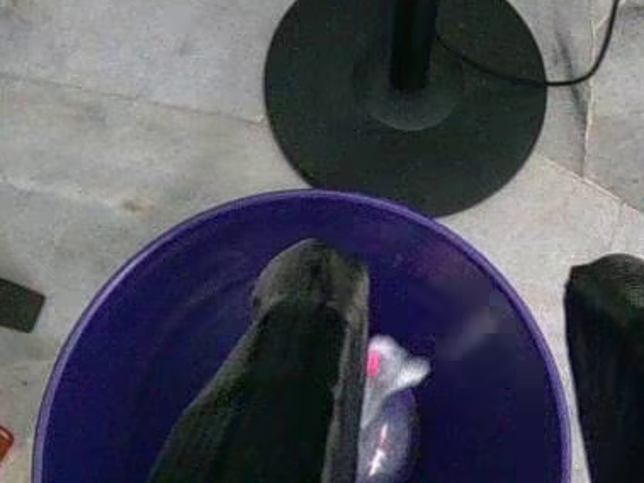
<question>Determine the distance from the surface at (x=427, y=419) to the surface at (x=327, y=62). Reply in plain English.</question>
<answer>Looks like 359 mm.</answer>
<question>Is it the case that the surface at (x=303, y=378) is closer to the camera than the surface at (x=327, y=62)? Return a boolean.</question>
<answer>true</answer>
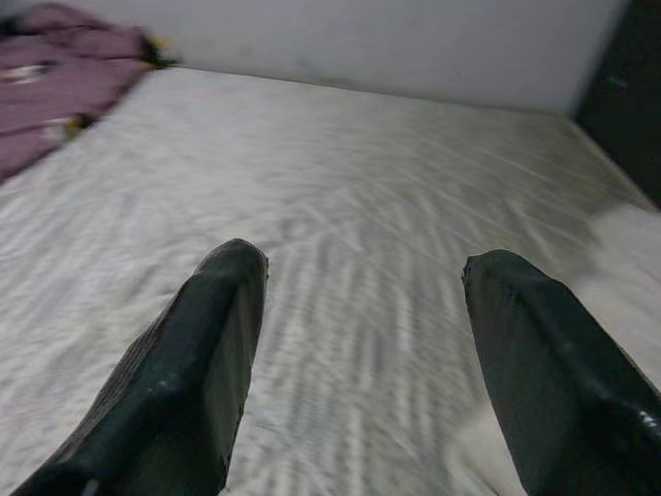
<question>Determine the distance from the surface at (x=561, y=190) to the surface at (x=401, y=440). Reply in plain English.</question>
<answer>Looks like 710 mm.</answer>
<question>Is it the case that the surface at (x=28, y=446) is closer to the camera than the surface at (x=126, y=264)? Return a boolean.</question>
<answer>true</answer>
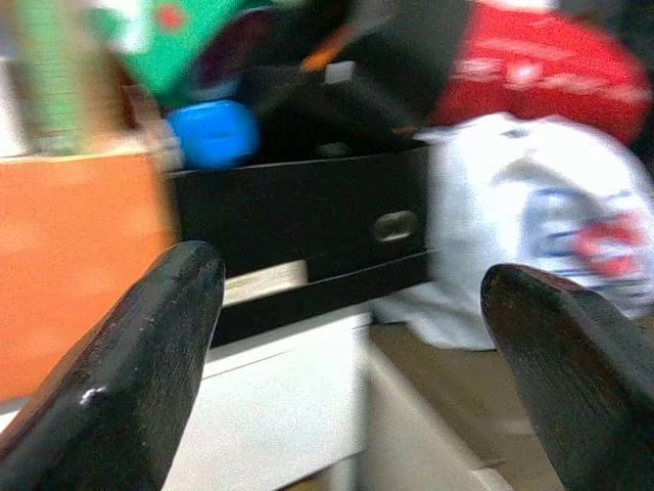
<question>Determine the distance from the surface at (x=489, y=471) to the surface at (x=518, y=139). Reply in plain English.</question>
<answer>Looks like 307 mm.</answer>
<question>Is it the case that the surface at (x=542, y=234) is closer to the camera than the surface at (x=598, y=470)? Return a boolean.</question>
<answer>false</answer>
